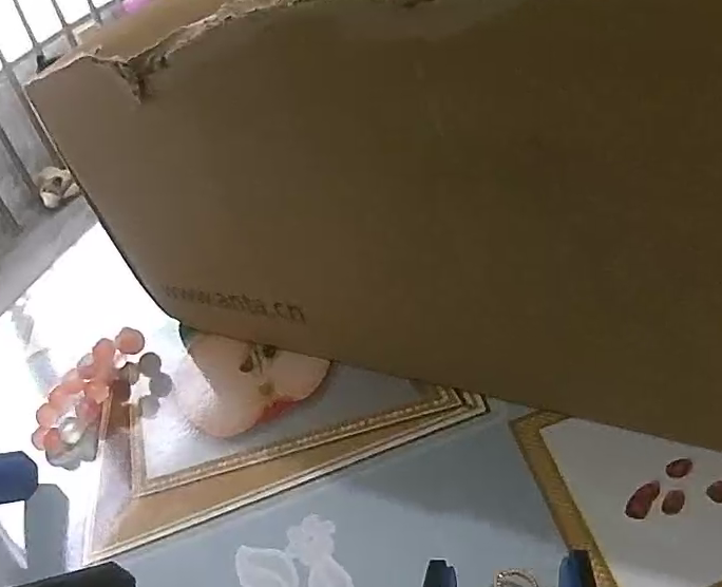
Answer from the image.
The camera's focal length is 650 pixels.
Query: Where along the depth axis is point (82, 159), counting from the camera? Answer in a sentence.
Result: I'd say 205 millimetres.
Query: How far into the scene is point (178, 363), counting from the camera? Answer in a sentence.
Result: It's 240 millimetres away.
Query: So how far away from us is point (229, 68) in this picture? Tell me briefly.
Result: 134 millimetres or so.
Query: Point (381, 42) closer than 200 millimetres to the lens? (yes/no)
Result: yes
Query: Check whether point (65, 472) lies at a greater depth than point (719, 436). (yes/no)
Result: yes
Query: Where along the depth axis is point (587, 337), counting from the camera? Tell me briefly.
Result: Somewhere near 130 millimetres.
